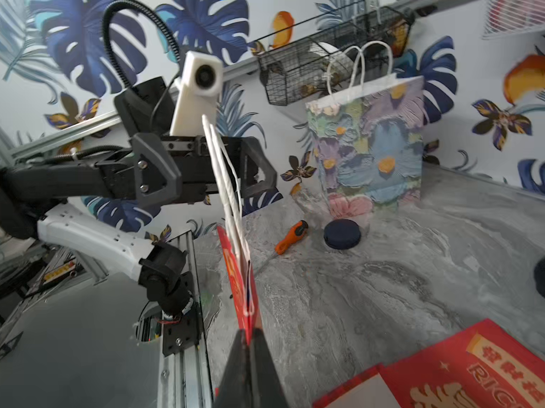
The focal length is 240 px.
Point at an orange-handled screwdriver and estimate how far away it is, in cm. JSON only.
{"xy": [298, 230], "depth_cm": 60.5}
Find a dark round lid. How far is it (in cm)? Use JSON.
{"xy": [341, 232], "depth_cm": 55.3}
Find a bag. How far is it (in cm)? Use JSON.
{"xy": [365, 121], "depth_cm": 50.8}
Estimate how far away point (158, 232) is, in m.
0.784
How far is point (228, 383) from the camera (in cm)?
6.7
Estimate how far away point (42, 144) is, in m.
0.580
